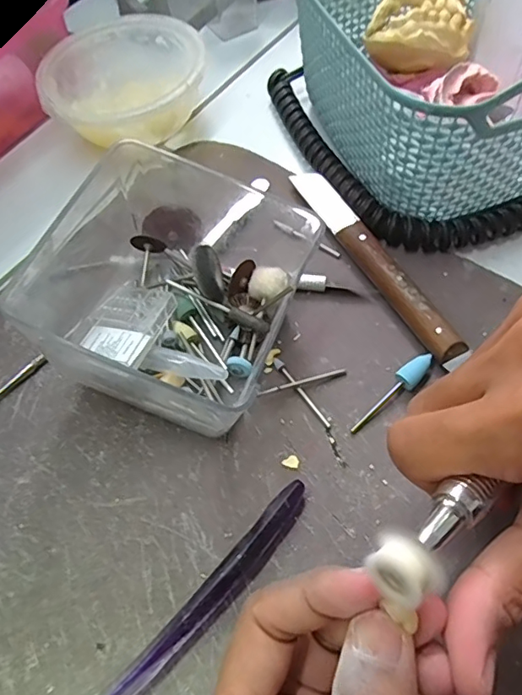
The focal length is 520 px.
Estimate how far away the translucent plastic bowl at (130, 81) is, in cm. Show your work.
Edges: (35, 77), (203, 77)
Actual size ≈ 10.7 cm
Size in the image = 203 - 35 = 168 px
Distance from the camera = focal length * actual size / size in the image = 520 * 10.7 / 168 = 33.1 cm
